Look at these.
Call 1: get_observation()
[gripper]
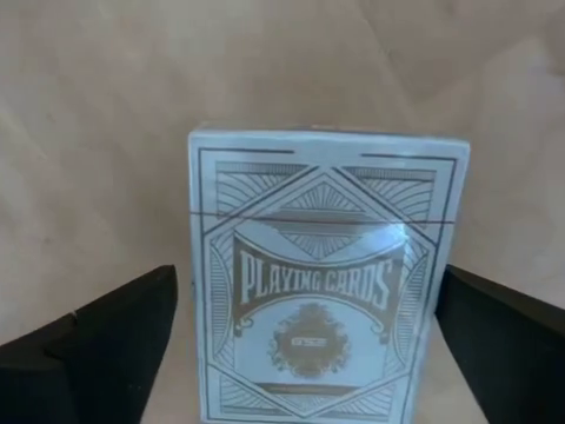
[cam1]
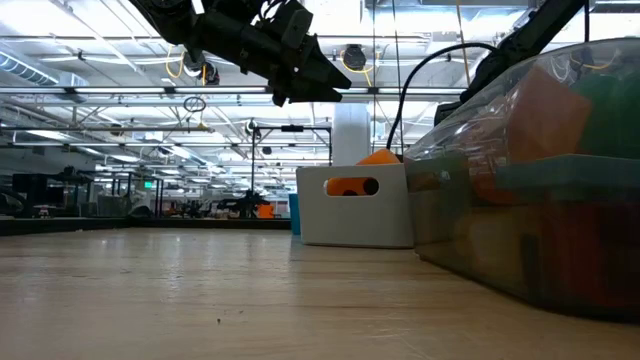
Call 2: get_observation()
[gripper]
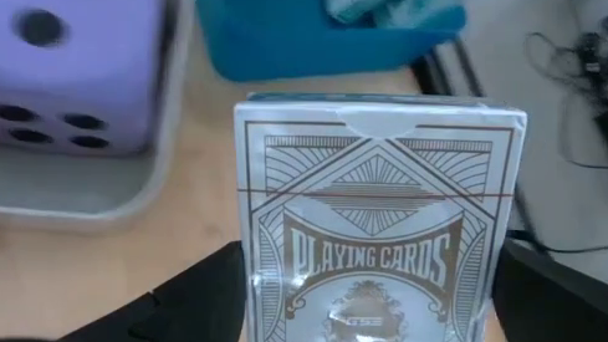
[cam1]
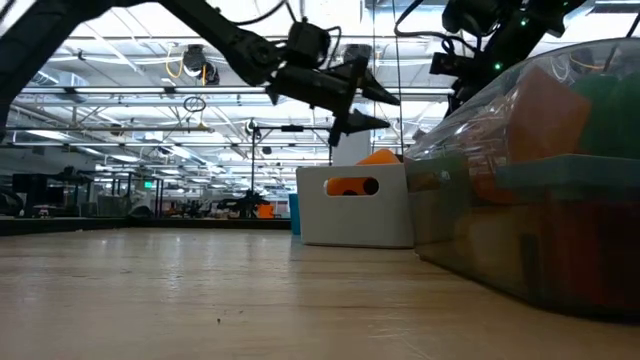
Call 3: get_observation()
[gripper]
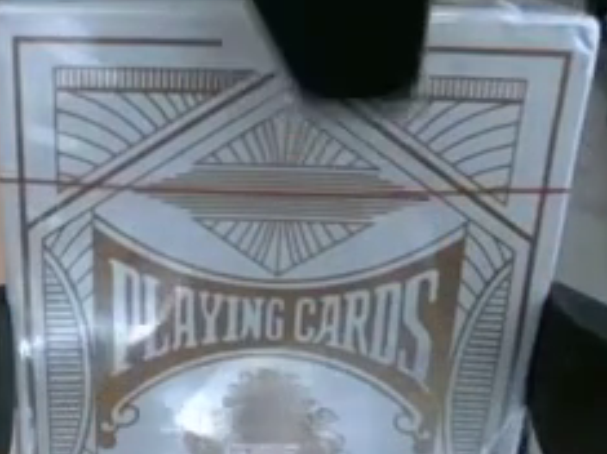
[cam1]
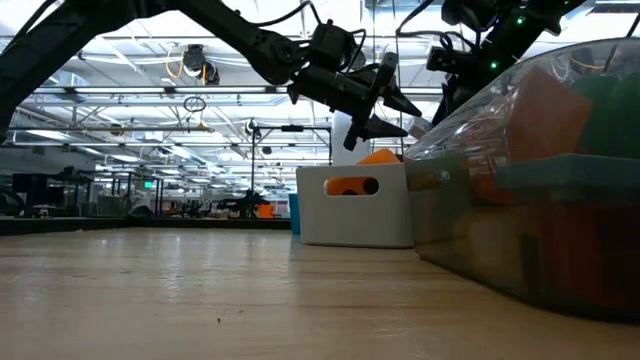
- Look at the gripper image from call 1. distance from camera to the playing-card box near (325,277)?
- 8.9 centimetres
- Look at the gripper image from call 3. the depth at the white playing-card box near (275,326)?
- 10.0 centimetres
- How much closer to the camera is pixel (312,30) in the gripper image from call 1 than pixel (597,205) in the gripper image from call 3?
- 208.4 centimetres
